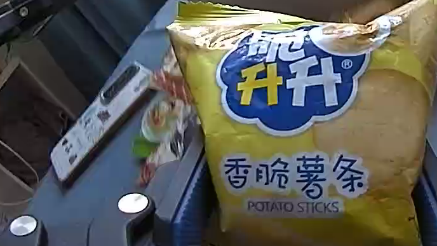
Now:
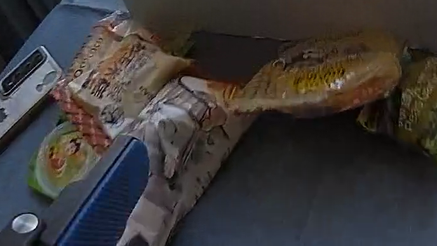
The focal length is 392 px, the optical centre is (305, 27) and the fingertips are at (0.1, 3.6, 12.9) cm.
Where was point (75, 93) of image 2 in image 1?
[169, 73]
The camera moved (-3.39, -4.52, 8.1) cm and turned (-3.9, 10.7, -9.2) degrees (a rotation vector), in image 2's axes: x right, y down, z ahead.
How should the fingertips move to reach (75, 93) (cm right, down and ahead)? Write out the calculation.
In image 1: (169, 73)
Lens distortion: too large to triangulate
Estimated depth ≈ 20.1 cm
Right of the camera ≈ -13.6 cm
Down from the camera ≈ 3.9 cm
From the fingertips = (right, down, depth) - fingertips = (-13.6, 3.9, 20.1) - (0.1, 3.6, 12.9) = (-13.7, 0.3, 7.2) cm
Between the fingers? no
